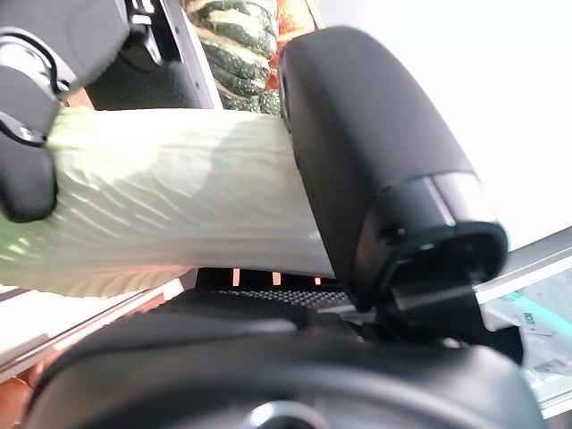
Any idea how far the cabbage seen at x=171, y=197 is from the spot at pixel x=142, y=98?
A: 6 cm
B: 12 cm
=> B
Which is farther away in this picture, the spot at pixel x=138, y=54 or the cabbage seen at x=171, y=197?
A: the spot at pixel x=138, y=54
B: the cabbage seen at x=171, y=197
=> A
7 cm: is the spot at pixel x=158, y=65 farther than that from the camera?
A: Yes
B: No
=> A
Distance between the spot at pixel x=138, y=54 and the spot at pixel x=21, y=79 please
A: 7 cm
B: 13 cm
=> A
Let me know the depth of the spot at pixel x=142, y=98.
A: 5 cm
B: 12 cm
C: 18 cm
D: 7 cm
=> C
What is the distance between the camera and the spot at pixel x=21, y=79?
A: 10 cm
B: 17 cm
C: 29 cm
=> A
